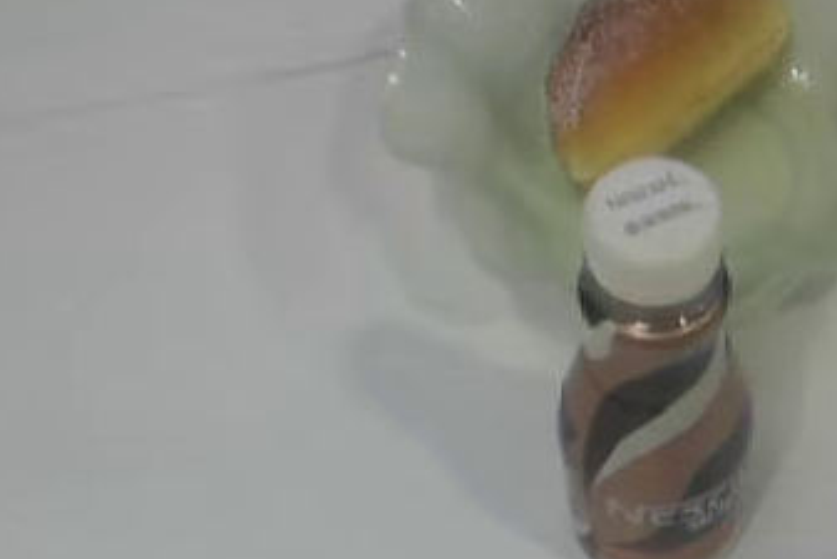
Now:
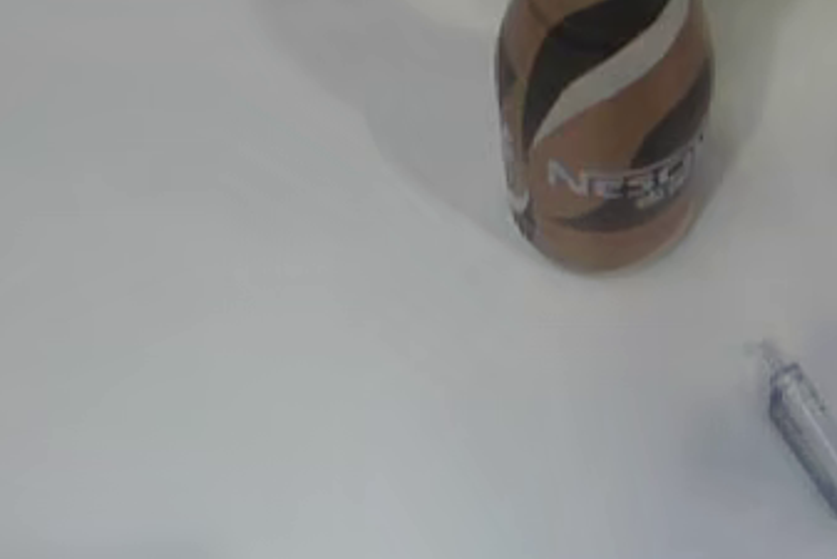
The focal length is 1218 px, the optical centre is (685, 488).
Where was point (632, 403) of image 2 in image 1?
out of view
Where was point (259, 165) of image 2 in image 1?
[348, 506]
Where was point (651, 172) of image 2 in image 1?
[701, 501]
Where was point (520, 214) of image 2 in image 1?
[583, 537]
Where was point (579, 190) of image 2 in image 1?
[636, 520]
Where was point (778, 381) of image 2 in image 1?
out of view
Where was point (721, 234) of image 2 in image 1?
[769, 541]
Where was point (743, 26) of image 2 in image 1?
[777, 353]
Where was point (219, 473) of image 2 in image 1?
out of view
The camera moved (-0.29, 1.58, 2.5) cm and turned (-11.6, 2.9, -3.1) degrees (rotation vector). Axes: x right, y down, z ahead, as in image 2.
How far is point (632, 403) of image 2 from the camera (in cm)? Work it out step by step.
In image 1: out of view, so can't triangulate
Depth by eye: about 37.0 cm
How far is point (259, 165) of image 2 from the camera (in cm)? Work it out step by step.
In image 1: (348, 506)
Lens distortion: small
Corrected for the turn = (348, 506) rotated by (11.6, -2.9, 3.1) degrees = (279, 234)
Parallax in y = 234 - 165 = 69 px
Pixels from centre = 234 - 488 = -254 px
Depth = (focal length * move down - pixels from centre * move ahead) / parallax = (1218 * 1.58 - (-254) * 2.5) / 69 = (1924.44 - (-635)) / 69 = 2559.44 / 69 = 37.1 cm
